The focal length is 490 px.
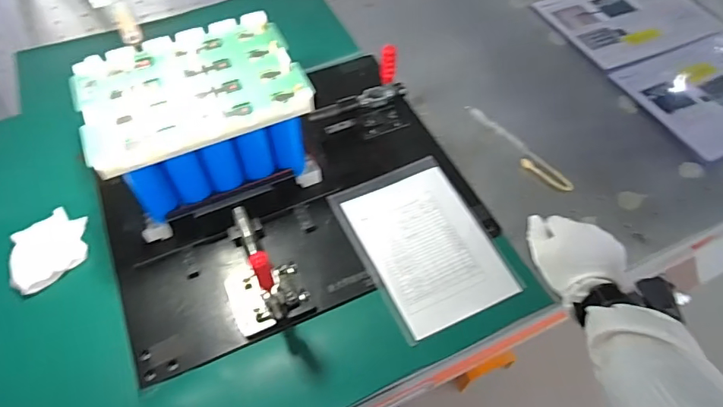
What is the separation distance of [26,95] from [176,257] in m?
0.442

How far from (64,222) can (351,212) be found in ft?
1.237

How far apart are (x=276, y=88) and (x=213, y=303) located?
0.268 meters

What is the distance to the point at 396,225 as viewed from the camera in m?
0.652

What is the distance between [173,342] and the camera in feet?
1.849

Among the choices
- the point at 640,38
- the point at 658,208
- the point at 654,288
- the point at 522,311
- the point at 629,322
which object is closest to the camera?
the point at 629,322

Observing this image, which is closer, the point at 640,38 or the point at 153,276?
the point at 153,276

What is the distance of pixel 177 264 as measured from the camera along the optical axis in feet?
2.008

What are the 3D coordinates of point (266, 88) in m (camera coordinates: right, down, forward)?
(-0.112, -0.135, 0.571)

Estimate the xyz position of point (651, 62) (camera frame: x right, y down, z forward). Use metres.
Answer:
(0.476, -0.231, 0.799)

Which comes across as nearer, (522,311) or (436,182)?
(522,311)

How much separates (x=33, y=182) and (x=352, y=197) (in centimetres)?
54.1

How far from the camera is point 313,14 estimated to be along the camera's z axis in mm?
898

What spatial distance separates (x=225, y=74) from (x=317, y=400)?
394 mm

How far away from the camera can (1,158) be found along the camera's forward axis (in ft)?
2.556

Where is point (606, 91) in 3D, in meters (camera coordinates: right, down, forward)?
(0.393, -0.180, 0.782)

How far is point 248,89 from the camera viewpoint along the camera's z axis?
0.571 meters

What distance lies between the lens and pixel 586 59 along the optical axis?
82.8 centimetres

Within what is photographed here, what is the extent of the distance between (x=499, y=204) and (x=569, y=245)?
10.9 cm

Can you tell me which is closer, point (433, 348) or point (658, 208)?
point (433, 348)

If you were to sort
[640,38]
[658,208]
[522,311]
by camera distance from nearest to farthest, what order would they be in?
[522,311] < [658,208] < [640,38]

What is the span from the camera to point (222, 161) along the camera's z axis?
1.933ft

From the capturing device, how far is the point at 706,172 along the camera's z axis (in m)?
0.698
